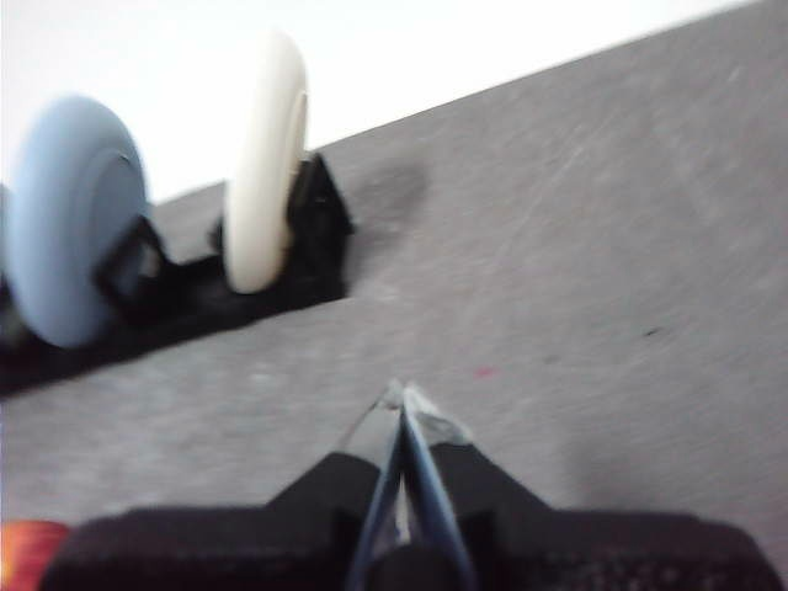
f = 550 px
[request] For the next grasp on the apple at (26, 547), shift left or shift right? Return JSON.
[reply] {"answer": "left"}
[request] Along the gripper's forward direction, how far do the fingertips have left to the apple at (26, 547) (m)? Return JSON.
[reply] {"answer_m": 0.059}
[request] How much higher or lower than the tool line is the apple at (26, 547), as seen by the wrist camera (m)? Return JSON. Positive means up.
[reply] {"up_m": -0.107}
